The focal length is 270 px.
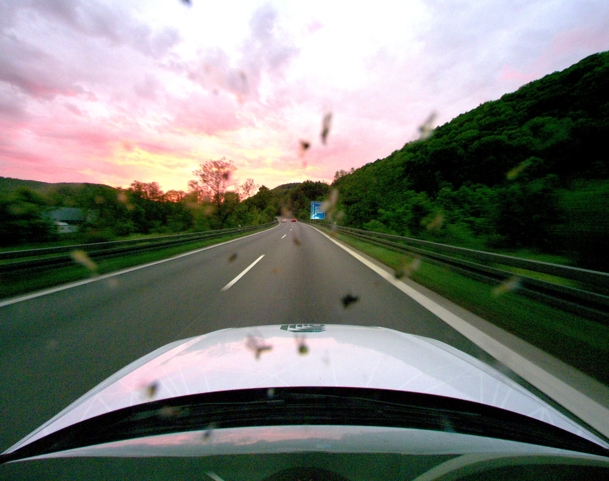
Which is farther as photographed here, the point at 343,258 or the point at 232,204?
the point at 232,204

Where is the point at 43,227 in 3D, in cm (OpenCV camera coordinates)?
(-6025, -314, 6183)

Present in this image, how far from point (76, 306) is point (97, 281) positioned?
2.57 metres

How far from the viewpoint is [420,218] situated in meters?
21.2

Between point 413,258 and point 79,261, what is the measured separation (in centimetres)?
1007

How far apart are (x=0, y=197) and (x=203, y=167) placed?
128ft

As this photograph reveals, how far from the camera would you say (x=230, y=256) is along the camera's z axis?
1244cm

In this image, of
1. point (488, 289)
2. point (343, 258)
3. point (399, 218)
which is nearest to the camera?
point (488, 289)

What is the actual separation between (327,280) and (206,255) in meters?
8.16

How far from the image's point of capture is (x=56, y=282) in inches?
280

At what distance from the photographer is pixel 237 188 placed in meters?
47.9

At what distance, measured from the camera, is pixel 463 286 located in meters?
5.23

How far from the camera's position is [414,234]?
831 inches

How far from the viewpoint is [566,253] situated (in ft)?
32.5

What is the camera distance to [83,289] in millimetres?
6432

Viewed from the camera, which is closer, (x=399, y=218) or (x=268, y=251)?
(x=268, y=251)

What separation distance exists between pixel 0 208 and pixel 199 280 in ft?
221

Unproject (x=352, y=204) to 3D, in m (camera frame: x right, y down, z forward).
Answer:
(8.22, -6.09, 46.55)

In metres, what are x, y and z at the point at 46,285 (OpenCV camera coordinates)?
(-6.42, 1.08, 6.76)

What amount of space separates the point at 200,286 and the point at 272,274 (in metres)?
2.10

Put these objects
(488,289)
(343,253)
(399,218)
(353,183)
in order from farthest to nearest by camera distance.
(353,183), (399,218), (343,253), (488,289)

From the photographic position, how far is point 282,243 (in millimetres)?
19013

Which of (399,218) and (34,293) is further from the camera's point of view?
(399,218)
